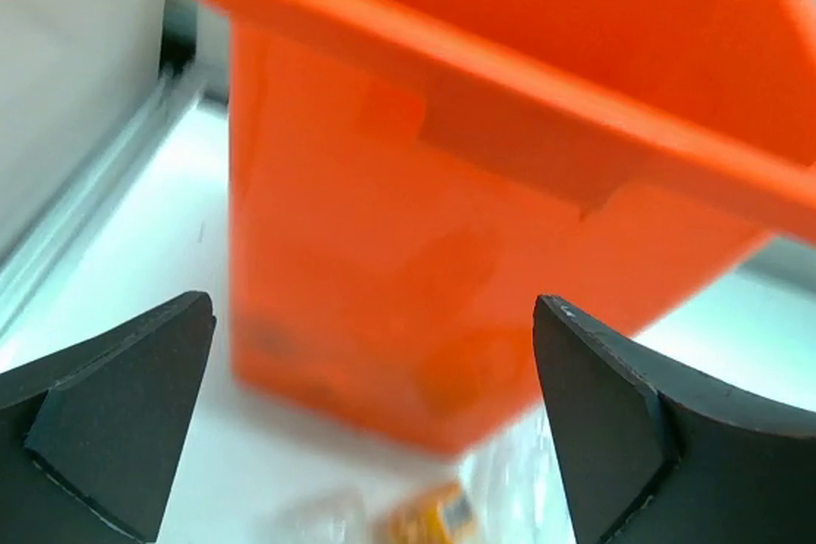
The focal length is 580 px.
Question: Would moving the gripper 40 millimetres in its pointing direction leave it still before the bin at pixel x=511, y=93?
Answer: Yep.

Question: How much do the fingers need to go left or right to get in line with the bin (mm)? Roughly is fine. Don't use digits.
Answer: Right by forty-six millimetres.

